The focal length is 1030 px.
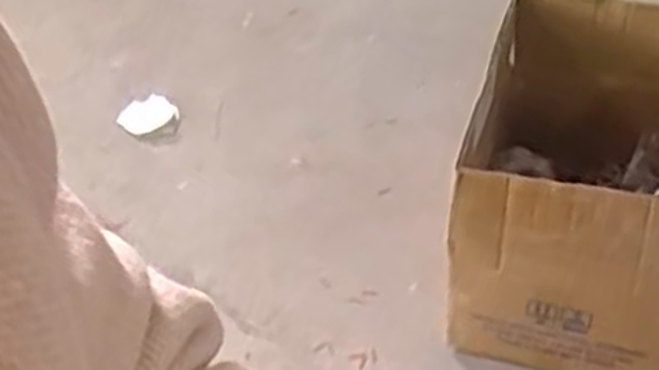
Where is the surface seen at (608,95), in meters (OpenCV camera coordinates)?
(0.374, -0.120, 1.390)

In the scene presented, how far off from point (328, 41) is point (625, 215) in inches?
34.03

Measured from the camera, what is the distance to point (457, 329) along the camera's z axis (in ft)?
4.310

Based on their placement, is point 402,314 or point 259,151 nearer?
point 402,314

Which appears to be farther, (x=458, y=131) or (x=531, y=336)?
(x=458, y=131)

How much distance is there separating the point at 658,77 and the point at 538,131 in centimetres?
17.5

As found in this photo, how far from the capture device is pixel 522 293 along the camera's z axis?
1210 mm

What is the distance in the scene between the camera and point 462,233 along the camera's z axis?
3.939 feet

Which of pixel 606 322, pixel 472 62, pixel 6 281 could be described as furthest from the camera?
pixel 472 62

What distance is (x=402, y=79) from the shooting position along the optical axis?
1758 millimetres

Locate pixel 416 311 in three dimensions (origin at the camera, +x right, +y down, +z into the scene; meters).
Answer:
(0.114, 0.167, 1.371)

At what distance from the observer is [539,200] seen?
1.128m

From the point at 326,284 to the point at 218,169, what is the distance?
0.301m

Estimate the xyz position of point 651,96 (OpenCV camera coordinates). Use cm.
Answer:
(42.2, -11.6, 136.2)

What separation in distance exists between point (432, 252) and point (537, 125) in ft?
0.746

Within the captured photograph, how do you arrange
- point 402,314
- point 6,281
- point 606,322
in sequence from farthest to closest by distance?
point 402,314, point 606,322, point 6,281

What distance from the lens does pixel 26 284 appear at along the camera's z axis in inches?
9.58

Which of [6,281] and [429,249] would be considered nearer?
[6,281]

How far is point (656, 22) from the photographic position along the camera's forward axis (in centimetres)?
131.6

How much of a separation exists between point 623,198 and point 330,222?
0.519 m

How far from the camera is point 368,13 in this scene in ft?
6.269

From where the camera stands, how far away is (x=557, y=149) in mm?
1429

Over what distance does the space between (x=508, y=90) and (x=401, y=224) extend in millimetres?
247
